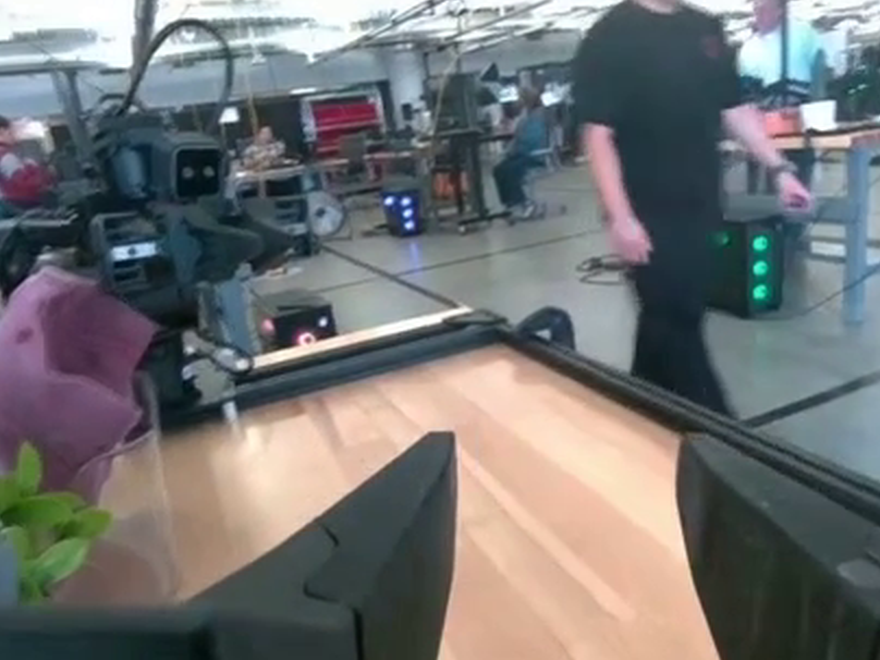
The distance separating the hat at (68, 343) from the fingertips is 39.5cm.
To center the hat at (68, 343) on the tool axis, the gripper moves 25.8cm left and 7.6cm down.
